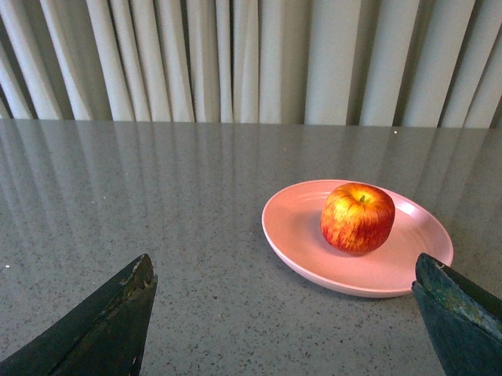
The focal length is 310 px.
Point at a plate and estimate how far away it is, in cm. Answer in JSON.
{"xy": [298, 236], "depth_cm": 35.2}
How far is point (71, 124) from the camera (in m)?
0.71
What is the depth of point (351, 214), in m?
0.29
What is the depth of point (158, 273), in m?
0.30
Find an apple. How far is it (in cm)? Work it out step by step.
Pixel: (358, 217)
Endpoints: (323, 207), (391, 230)
Size in the image = √((391 - 323)² + (230 - 207)²) = 72 px
Real size ≈ 6.7 cm
Distance from the camera = focal length × real size / size in the image = 310 × 6.7 / 72 = 28.8 cm
